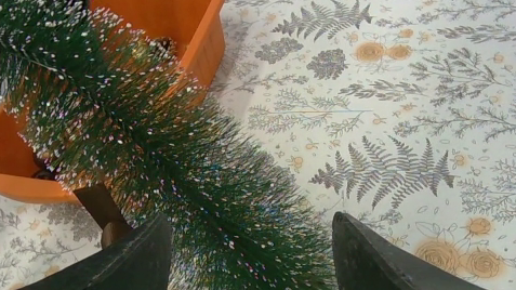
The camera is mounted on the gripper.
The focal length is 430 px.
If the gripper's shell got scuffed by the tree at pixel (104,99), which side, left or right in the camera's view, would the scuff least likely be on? right
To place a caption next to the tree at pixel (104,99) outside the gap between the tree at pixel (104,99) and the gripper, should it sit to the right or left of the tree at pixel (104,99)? left
